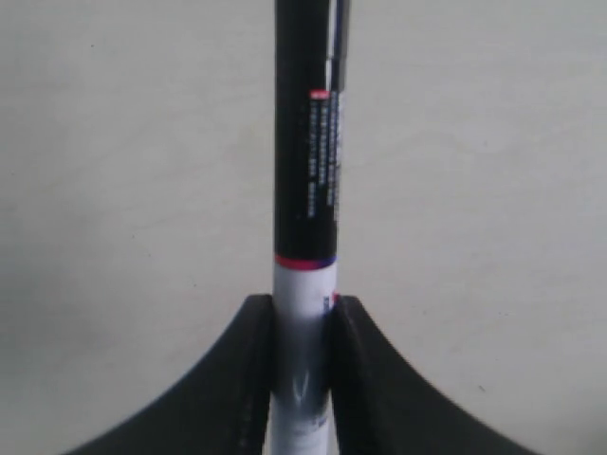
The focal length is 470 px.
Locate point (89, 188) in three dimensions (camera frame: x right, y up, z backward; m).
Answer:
(-0.080, 0.007, -0.177)

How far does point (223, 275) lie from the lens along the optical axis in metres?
0.183

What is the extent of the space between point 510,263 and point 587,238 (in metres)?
0.030

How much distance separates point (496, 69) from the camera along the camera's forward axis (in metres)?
0.172

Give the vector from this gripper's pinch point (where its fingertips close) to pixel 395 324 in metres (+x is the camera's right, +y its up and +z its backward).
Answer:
(0.035, -0.015, -0.066)

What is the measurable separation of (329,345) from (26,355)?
145 mm

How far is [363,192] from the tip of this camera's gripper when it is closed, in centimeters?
7.3

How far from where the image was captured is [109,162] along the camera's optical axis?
17.6 cm

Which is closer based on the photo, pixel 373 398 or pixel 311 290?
pixel 373 398

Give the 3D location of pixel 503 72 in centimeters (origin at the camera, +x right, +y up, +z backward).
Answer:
(7.4, 4.9, -17.3)

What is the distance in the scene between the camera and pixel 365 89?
0.173 meters

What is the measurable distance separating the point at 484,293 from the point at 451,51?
93 millimetres

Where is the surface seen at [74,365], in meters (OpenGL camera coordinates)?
(-0.090, -0.063, -0.188)

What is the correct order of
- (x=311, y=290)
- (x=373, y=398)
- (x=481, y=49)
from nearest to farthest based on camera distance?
(x=373, y=398) < (x=311, y=290) < (x=481, y=49)

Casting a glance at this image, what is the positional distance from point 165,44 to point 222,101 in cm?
2.8

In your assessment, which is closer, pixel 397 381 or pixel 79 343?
pixel 397 381

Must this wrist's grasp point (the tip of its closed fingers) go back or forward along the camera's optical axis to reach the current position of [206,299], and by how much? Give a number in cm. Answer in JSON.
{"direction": "forward", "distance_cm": 6.4}

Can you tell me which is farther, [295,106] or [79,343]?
[79,343]

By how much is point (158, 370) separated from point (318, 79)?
5.88 inches

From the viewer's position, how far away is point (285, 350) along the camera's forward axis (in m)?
0.101

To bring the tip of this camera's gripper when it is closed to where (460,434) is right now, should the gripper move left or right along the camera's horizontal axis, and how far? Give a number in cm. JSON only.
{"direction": "right", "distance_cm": 2.0}

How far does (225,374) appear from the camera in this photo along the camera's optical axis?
79 mm

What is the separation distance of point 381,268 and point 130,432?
5.20 inches

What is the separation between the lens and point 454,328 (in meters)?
0.186

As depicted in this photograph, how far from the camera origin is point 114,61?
17.1 cm

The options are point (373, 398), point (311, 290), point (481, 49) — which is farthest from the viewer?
point (481, 49)

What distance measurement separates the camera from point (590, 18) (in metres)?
0.170
